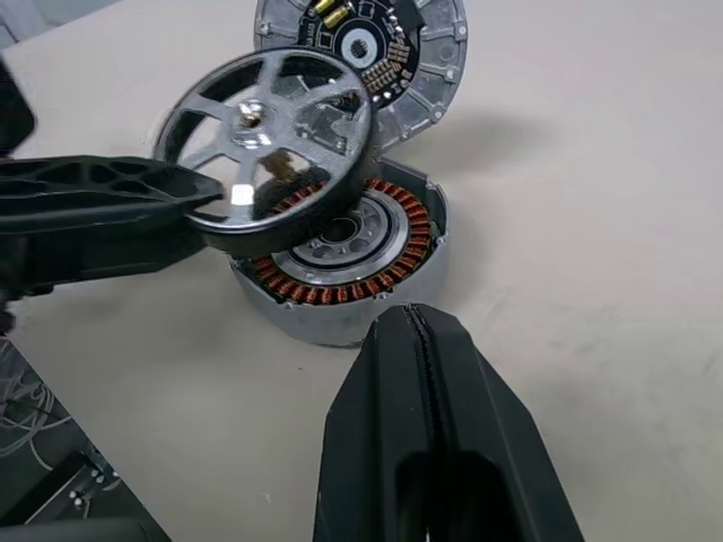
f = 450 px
Of the point at (59, 430) and the point at (101, 184), the one sitting further away is the point at (59, 430).
Of the motor housing at (339, 254) and the point at (445, 333), the one sitting further away is the motor housing at (339, 254).
Of the point at (443, 43) and the point at (331, 185), the one sitting further away is the point at (443, 43).
Of the point at (281, 288) and the point at (706, 501), the one sitting further away is the point at (281, 288).
Straight-line distance, the point at (59, 430) to the motor housing at (339, 254): 12.8cm.
